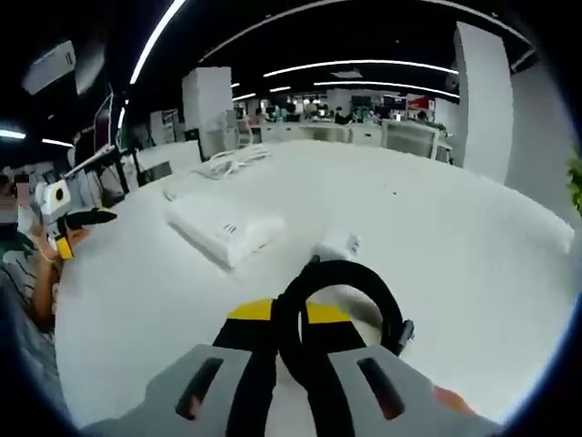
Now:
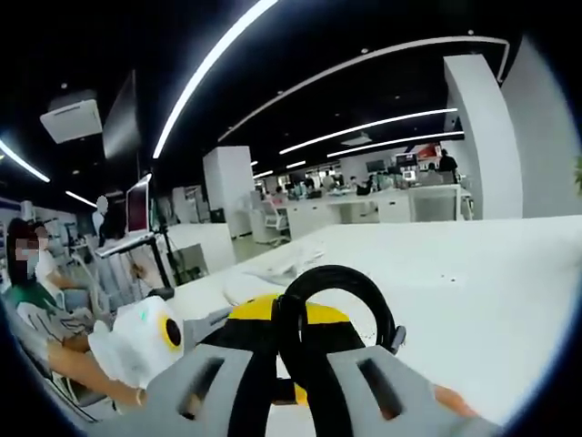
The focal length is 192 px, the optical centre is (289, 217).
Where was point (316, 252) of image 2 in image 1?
[261, 152]
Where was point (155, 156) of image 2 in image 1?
[131, 81]
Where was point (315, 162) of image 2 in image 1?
[300, 89]
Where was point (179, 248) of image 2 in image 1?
[149, 167]
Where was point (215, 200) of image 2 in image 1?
[191, 121]
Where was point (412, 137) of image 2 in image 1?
[406, 85]
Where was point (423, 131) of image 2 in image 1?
[419, 82]
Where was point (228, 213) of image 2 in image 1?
[203, 133]
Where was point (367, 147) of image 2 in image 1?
[358, 83]
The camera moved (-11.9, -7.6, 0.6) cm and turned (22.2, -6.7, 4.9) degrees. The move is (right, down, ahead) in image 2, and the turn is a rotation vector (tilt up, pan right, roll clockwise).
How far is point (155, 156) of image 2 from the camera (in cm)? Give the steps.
Match in image 1: (131, 81)
Lens distortion: too large to triangulate
Estimated depth ≈ 362.8 cm
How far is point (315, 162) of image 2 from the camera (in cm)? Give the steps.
Match in image 1: (300, 89)
Lens distortion: too large to triangulate
Estimated depth ≈ 513.9 cm
